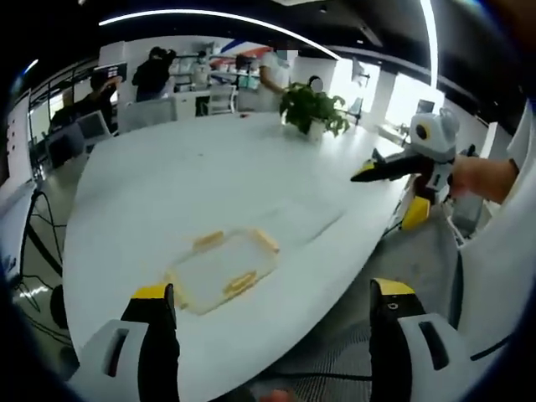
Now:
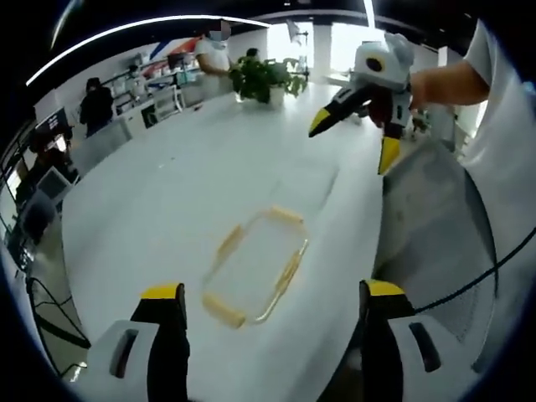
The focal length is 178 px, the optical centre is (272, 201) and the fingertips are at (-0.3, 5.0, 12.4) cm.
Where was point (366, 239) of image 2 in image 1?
[326, 292]
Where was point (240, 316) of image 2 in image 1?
[185, 302]
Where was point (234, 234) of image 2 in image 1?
[214, 236]
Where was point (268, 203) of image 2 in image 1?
[254, 224]
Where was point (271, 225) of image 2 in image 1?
[248, 244]
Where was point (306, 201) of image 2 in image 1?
[292, 235]
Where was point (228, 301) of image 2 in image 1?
[183, 286]
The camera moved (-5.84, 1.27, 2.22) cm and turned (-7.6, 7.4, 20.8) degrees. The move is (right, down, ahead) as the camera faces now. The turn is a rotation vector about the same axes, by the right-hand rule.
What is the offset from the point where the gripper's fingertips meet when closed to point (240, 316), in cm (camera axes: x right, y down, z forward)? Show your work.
Same point in image 1: (185, 302)
Lens distortion: too large to triangulate
Depth ≈ 19.6 cm
Right of the camera ≈ -4.2 cm
Down from the camera ≈ 15.2 cm
From the fingertips = (right, down, depth) - fingertips = (-4.2, 15.2, 19.6) - (-0.3, 5.0, 12.4) = (-3.9, 10.2, 7.2) cm
Between the fingers? no
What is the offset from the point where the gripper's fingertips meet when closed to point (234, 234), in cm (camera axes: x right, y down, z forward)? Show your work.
Same point in image 1: (214, 236)
Lens distortion: small
Without the rotation = (214, 236) rotated by (7.6, -7.4, -20.8) degrees = (202, 236)
Shift in x = 202 - 234 = -32 px
Pixels from centre = 202 - 272 = -70 px
Depth = (focal length × move right - pixels from centre × move ahead) / shift = (178 × (-5.84) - (-70) × 2.22) / (-32) = (-1039.52 - (-155.4)) / (-32) = -884.12 / (-32) = 27.6 cm
Right of the camera ≈ -6.2 cm
Down from the camera ≈ 5.4 cm
From the fingertips = (right, down, depth) - fingertips = (-6.2, 5.4, 27.6) - (-0.3, 5.0, 12.4) = (-5.9, 0.4, 15.2) cm
Between the fingers? no
